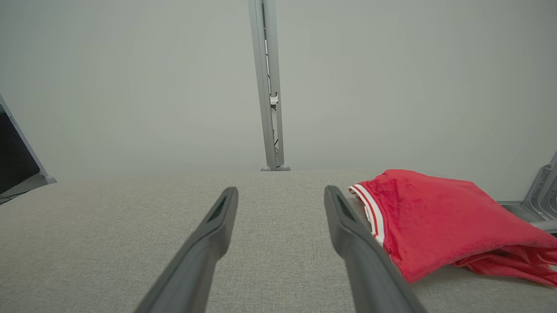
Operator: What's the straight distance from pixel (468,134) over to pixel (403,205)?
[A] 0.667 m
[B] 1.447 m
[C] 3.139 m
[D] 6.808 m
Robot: [A] 0.667 m
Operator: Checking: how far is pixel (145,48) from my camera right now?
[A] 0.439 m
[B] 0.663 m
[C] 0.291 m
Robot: [B] 0.663 m
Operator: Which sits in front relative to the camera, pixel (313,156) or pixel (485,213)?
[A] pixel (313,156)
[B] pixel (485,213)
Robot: [B] pixel (485,213)
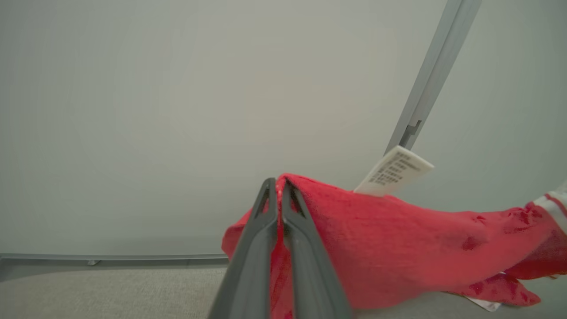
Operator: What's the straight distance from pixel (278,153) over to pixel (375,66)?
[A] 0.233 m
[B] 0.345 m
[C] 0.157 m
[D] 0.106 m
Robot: [A] 0.233 m
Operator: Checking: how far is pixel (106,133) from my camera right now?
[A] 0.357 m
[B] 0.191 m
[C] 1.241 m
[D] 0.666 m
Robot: [A] 0.357 m
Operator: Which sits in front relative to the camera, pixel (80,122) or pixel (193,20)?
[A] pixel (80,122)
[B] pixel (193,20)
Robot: [B] pixel (193,20)
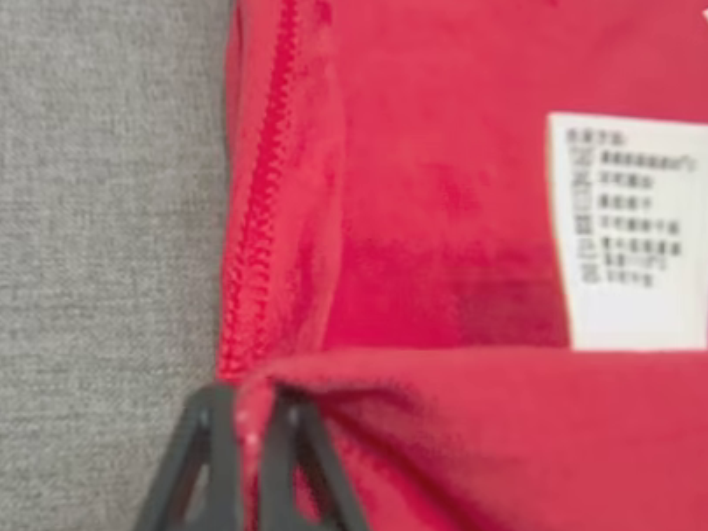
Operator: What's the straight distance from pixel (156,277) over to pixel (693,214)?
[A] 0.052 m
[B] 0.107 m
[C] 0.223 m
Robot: [B] 0.107 m
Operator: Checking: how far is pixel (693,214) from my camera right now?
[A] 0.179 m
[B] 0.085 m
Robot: [A] 0.179 m
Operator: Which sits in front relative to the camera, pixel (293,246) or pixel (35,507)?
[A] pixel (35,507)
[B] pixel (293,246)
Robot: [A] pixel (35,507)
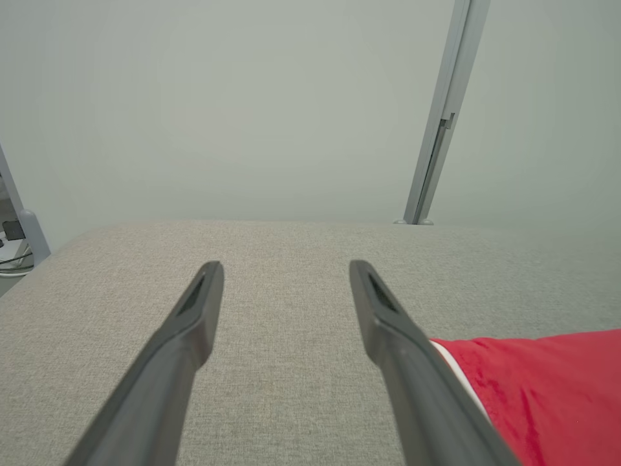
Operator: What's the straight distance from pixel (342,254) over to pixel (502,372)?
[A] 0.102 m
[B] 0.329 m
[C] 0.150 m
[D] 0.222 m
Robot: [D] 0.222 m
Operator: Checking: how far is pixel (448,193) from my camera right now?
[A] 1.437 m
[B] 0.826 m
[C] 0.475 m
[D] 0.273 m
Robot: [B] 0.826 m
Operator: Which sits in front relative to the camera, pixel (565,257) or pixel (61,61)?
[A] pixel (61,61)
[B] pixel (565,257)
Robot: [B] pixel (565,257)
